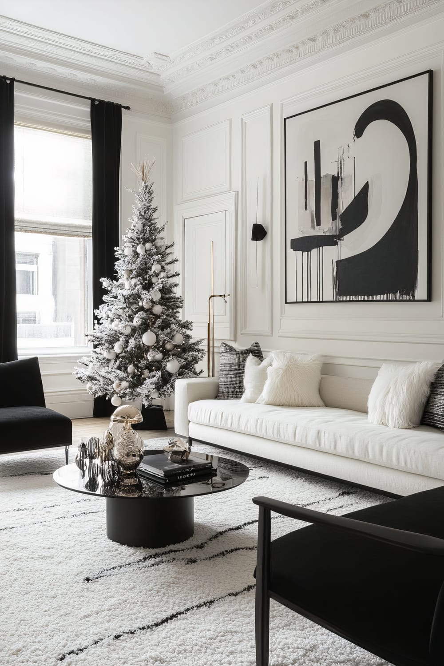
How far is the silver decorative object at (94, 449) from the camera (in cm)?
297.7
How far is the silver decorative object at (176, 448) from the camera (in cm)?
290.6
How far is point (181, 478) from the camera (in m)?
2.754
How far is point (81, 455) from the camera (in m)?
2.934
